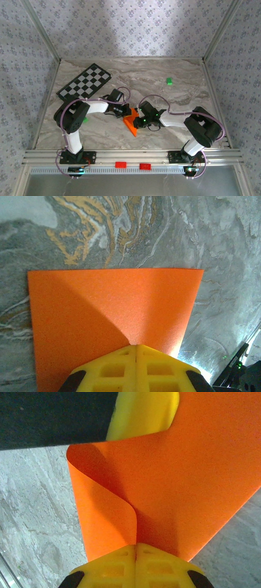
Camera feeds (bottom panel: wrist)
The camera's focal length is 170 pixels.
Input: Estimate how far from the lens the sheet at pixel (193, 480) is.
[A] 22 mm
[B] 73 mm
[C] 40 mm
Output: B
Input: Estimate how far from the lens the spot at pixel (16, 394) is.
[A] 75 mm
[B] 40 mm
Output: B
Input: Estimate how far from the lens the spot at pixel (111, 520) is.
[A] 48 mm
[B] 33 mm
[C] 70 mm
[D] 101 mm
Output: D
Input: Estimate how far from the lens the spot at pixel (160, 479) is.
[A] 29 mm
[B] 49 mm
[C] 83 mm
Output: C
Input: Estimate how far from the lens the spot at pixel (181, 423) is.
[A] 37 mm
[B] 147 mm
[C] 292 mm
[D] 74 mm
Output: D
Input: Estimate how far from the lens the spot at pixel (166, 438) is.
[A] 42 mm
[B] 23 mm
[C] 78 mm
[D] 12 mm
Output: C
